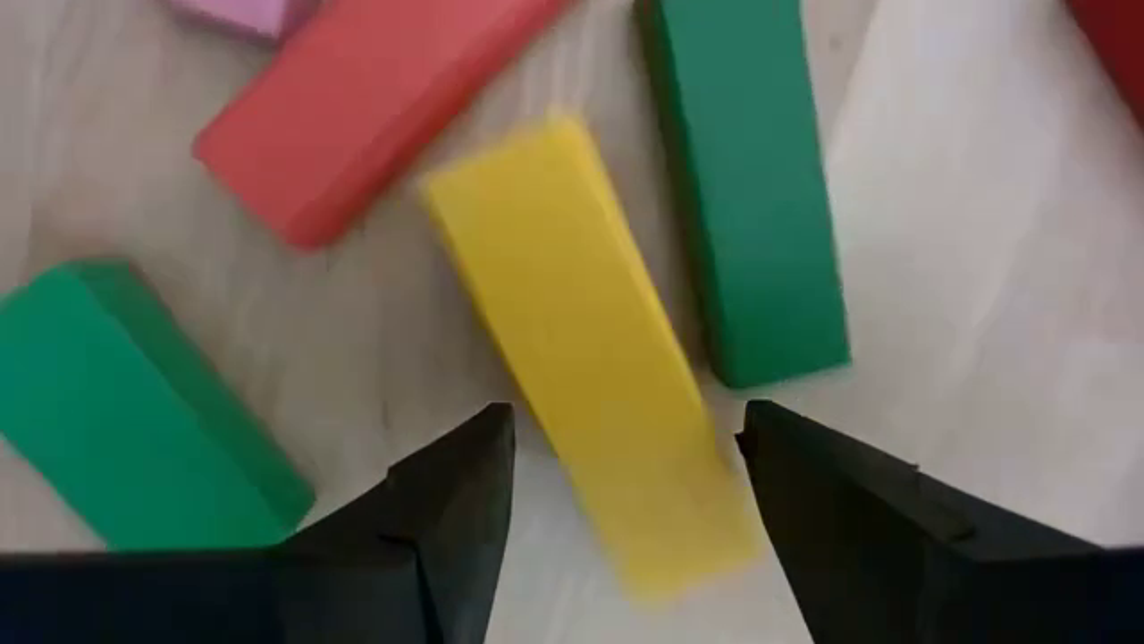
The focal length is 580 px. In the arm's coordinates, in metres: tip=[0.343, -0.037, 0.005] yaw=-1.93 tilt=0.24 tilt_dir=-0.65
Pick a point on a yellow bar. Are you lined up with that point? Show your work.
Yellow bar: at (580, 338)
Going straight down, the gripper lands at: (628, 423)
Gap right in the picture ≈ -0.010 m
Gap up in the picture ≈ 0.018 m
Picture right, in the arm's axes = (cos(yaw), sin(yaw)) = (cos(-1.93), sin(-1.93)) = (-0.352, -0.936)
Picture up, in the arm's axes = (-sin(yaw), cos(yaw)) = (0.936, -0.352)
Move = gap right × picture right + gap up × picture up = -0.010 × (-0.352, -0.936) + 0.018 × (0.936, -0.352) = (0.020, 0.003) m
Goal = tip + move = (0.343, -0.037) + (0.020, 0.003) = (0.363, -0.034) m
Distance to move = √(0.020² + 0.003²) = 0.02022 m
Lined up (within 0.02 m)? 0.02022 ≥ 0.02, so no
